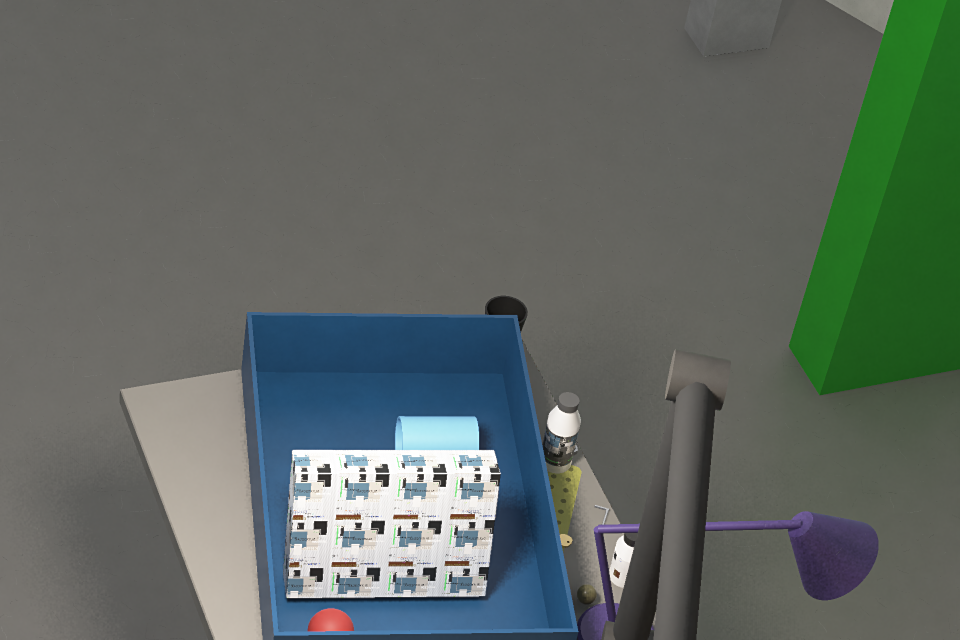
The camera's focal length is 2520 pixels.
the box at pixel (390, 523) width (real) (m): 0.28
d(the bottle at pixel (561, 433), the ball at pixel (586, 594)) (m): 0.26
